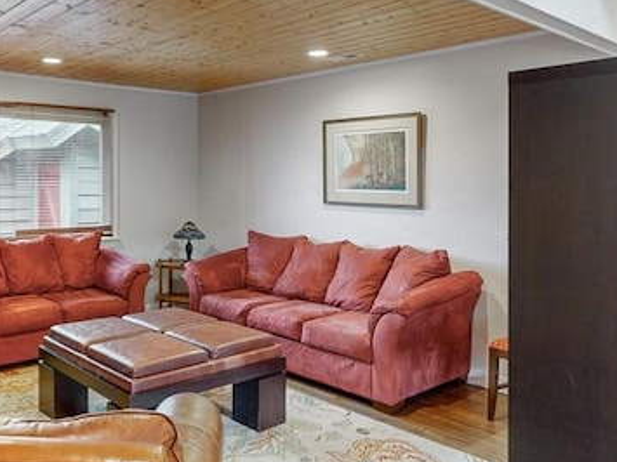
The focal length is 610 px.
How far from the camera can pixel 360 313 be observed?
436 centimetres

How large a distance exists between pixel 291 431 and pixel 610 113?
237cm

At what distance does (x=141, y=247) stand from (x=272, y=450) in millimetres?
3402

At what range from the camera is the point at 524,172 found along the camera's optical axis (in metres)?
2.14

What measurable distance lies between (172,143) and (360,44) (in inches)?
111

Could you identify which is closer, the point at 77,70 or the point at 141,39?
the point at 141,39

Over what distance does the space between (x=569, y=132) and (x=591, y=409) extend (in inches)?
34.3

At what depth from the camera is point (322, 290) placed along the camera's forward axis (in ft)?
15.7

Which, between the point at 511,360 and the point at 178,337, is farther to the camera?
the point at 178,337

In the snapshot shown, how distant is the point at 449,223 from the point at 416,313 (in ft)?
3.27

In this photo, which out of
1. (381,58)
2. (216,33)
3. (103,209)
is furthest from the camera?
(103,209)

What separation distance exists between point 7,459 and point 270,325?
10.7 ft

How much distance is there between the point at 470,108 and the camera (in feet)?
14.4

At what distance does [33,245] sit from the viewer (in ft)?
16.3

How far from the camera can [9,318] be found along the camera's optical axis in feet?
14.0

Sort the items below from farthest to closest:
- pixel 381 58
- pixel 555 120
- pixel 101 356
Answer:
pixel 381 58
pixel 101 356
pixel 555 120

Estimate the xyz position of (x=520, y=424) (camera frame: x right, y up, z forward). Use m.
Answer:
(0.71, -0.66, 2.24)

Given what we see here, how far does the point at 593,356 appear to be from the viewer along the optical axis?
2.05 meters

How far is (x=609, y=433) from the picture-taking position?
2048 mm

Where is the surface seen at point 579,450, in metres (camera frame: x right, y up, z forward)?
(0.85, -0.69, 2.12)

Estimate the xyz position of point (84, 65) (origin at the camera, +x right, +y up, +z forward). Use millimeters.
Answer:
(-1816, 1343, 4731)

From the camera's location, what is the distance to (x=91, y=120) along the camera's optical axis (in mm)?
5664

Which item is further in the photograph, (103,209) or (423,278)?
(103,209)
